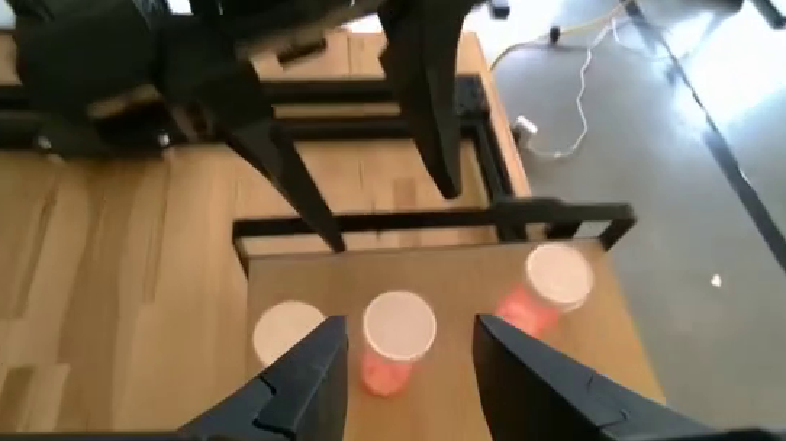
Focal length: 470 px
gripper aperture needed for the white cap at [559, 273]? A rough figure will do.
1in
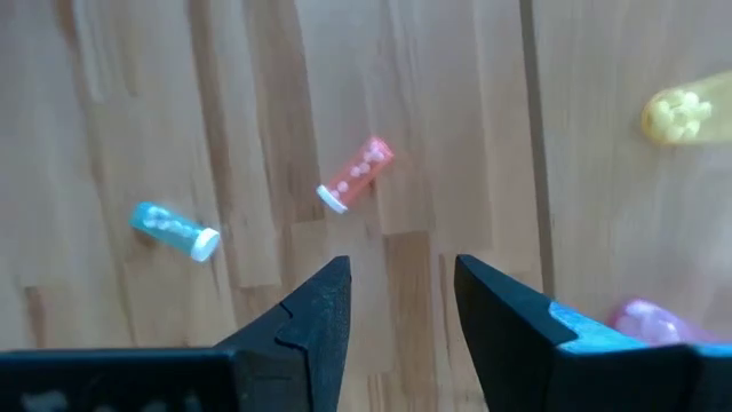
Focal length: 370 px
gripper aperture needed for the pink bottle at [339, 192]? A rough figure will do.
1in
